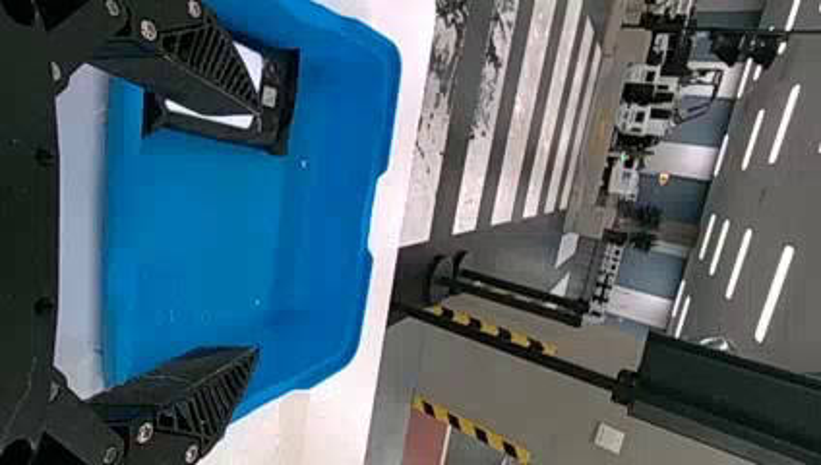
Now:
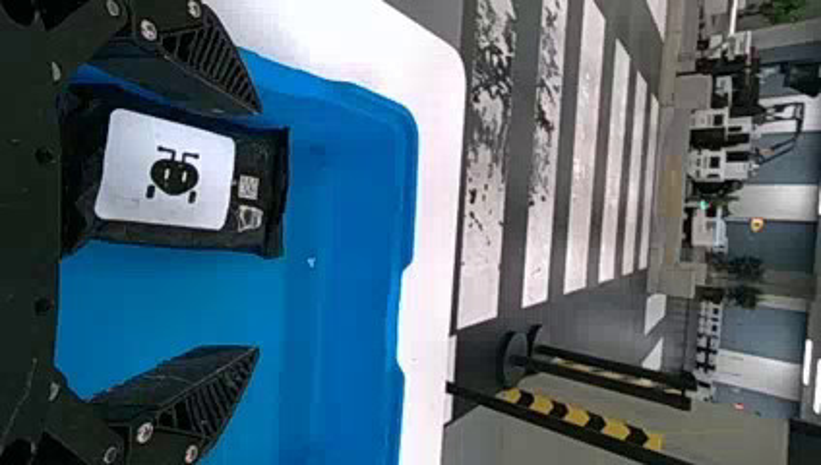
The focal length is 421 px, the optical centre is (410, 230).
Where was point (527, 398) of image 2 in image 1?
[448, 313]
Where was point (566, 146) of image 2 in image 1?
[511, 84]
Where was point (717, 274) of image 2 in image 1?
[624, 220]
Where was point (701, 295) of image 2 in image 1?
[608, 237]
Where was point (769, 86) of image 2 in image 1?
[698, 49]
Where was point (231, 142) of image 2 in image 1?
[259, 57]
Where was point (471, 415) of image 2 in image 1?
[401, 323]
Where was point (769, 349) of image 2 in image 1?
[652, 287]
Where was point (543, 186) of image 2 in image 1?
[484, 122]
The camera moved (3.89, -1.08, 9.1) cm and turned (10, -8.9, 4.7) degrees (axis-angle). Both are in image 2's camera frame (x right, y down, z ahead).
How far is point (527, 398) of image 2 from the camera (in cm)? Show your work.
Same point in image 1: (448, 313)
Lens distortion: small
Without the rotation = (448, 313) rotated by (-10, 8.9, -4.7) degrees = (530, 390)
Shift in y = 390 - 398 = -8 px, too small to triangulate
Depth by eye ~ 236.7 cm
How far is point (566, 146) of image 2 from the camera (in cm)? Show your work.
Same point in image 1: (511, 84)
Lens distortion: small
Without the rotation = (511, 84) rotated by (-10, 8.9, -4.7) degrees = (567, 147)
Shift in x = 567 - 566 = 1 px, too small to triangulate
Depth by eye ~ 293.8 cm
